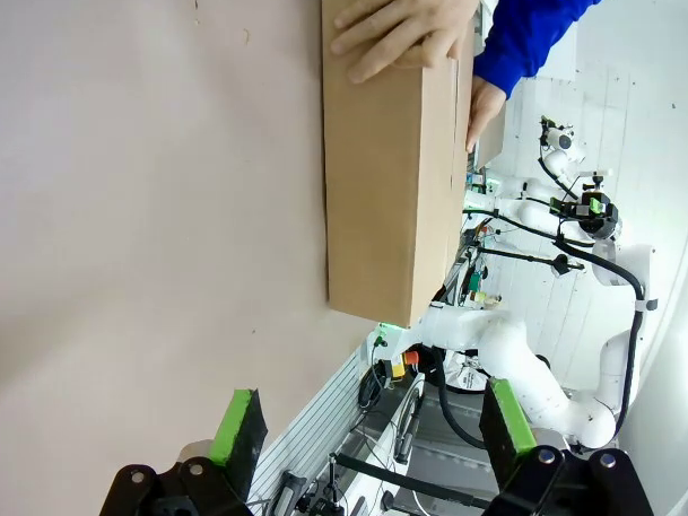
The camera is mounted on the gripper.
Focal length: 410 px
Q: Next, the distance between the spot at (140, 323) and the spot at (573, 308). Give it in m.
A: 3.216
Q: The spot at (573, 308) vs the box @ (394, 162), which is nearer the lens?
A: box @ (394, 162)
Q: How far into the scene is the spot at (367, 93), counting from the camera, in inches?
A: 14.0
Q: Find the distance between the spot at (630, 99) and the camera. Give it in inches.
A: 82.7
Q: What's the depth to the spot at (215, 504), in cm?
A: 8.1
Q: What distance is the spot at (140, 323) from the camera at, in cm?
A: 24.0
